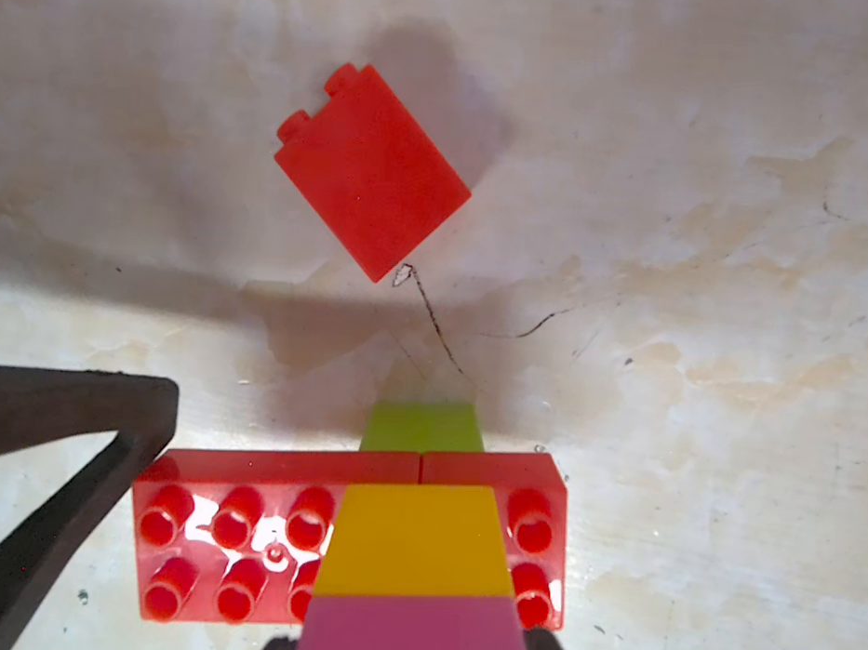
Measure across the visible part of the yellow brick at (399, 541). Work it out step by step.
Actual size ≈ 3.1 cm
Edge pixels: (330, 541), (503, 541)
Size in the image = 503 − 330 = 173 px
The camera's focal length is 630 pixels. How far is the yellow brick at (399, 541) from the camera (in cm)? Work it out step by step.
Depth = focal length × actual size / size in the image = 630 × 3.1 / 173 = 11.3 cm
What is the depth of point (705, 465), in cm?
19.1
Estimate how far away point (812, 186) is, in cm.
17.9
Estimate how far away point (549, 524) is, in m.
0.14
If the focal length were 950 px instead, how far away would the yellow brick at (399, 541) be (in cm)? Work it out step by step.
Depth = focal length × actual size / size in the image = 950 × 3.1 / 173 = 17.0 cm
